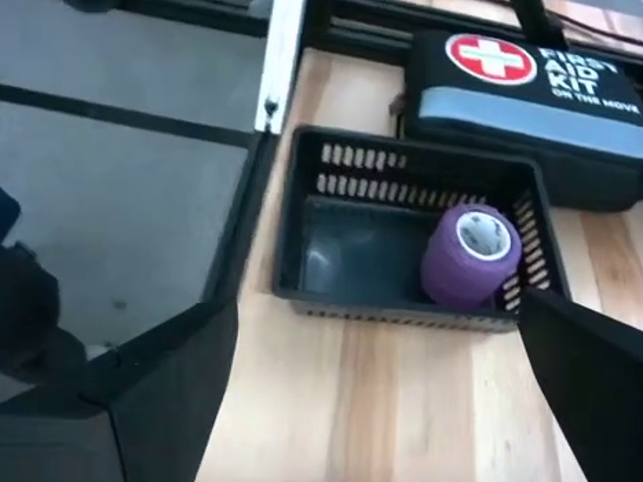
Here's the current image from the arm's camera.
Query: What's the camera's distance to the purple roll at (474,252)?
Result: Somewhere near 23.0 cm.
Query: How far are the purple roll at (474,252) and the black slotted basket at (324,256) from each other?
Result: Estimated: 9.3 cm.
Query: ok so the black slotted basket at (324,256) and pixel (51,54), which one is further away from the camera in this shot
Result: Pixel (51,54) is deeper.
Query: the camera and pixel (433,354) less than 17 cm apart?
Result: Nope
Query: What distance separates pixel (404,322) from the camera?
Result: Depth: 26.3 cm.
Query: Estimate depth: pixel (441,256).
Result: Somewhere near 23.9 cm.
